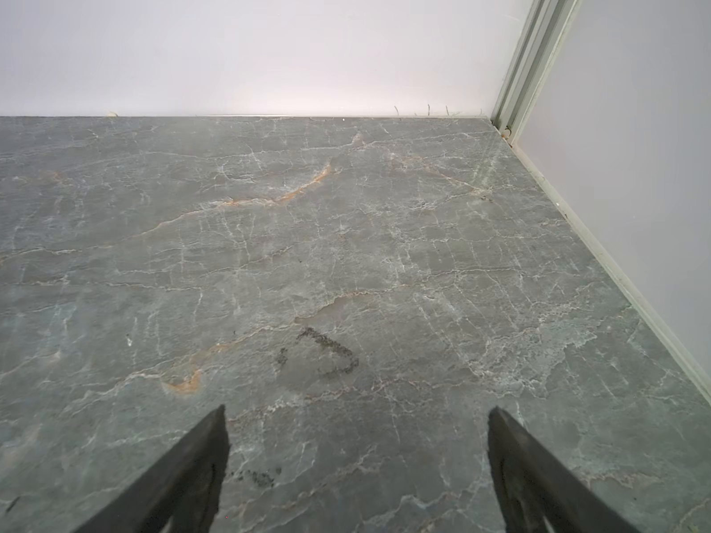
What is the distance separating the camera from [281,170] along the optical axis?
29.9 cm

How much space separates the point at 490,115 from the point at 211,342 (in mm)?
450

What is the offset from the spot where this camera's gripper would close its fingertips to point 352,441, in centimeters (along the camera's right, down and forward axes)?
(-0.1, 3.8, 6.3)

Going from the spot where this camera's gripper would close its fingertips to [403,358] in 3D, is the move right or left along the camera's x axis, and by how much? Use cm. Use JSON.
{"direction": "right", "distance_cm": 3.1}

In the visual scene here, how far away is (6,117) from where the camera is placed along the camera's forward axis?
0.332 m

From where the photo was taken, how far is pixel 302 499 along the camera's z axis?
144 mm

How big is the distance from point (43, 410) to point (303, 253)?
0.165 metres

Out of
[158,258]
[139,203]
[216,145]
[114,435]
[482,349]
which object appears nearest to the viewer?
[114,435]

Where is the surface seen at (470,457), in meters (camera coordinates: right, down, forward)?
(0.060, 0.093, 0.158)

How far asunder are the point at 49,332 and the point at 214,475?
0.171 m

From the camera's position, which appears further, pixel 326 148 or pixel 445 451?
pixel 326 148

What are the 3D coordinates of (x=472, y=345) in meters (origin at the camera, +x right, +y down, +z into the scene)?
(0.076, 0.048, 0.195)

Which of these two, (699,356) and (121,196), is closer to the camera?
(699,356)

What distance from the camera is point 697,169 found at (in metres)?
0.208

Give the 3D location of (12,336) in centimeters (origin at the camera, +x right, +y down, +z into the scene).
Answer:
(-20.8, 4.0, 18.4)

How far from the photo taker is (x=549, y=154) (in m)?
0.328

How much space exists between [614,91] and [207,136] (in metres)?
0.405

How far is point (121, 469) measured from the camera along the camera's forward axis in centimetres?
14.8

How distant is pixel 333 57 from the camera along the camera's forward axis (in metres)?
0.361

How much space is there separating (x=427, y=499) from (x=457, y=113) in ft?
1.411

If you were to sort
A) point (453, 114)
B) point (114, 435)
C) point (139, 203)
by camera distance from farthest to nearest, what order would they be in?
point (453, 114)
point (139, 203)
point (114, 435)

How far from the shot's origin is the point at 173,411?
6.44 inches

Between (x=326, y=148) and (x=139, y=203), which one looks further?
(x=326, y=148)

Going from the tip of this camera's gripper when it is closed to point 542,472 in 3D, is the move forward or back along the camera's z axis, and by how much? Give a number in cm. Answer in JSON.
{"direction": "back", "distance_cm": 3.0}

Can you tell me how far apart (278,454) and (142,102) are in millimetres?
417

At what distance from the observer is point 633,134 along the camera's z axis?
0.248 meters

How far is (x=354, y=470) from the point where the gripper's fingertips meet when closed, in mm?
74
